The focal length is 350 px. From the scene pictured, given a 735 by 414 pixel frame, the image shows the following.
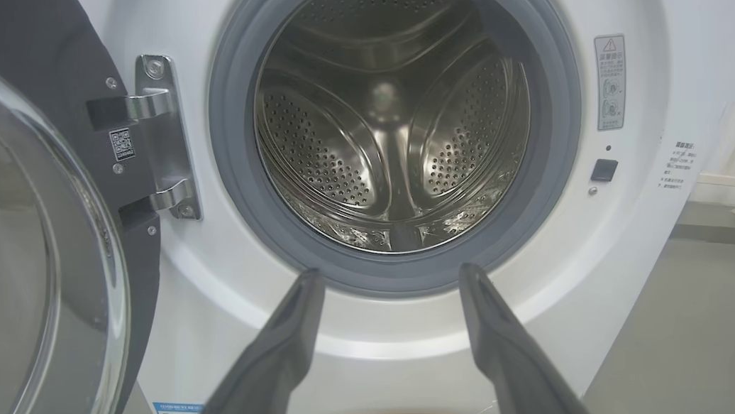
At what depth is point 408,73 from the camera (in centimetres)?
62.1

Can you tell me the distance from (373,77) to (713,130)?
478 mm

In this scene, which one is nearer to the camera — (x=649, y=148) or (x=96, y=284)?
(x=96, y=284)

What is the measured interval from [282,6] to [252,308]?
291mm

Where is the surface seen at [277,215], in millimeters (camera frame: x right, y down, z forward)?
(-88, 10, 358)

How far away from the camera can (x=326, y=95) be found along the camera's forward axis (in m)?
0.640

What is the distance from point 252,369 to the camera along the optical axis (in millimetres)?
72

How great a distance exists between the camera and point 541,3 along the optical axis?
27.2 centimetres

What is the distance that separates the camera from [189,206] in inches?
13.35

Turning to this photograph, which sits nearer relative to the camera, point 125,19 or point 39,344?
point 39,344

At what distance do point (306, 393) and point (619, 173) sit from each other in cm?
43.7

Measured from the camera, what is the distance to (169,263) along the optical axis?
0.348m

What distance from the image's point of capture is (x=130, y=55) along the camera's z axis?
28.8 centimetres

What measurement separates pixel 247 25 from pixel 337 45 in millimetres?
346

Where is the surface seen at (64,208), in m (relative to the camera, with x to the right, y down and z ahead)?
(-0.145, 0.001, 0.177)

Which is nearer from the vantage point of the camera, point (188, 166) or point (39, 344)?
point (39, 344)

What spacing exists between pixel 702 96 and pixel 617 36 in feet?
0.316

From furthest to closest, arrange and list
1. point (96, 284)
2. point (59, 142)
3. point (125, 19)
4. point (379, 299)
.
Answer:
point (379, 299)
point (125, 19)
point (96, 284)
point (59, 142)

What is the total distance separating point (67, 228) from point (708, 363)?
1094mm

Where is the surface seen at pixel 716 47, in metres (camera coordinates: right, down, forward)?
(0.292, -0.136, 0.264)

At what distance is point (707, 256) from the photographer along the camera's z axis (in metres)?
1.092

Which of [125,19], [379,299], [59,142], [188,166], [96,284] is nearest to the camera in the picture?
[59,142]

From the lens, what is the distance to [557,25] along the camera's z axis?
0.278 m
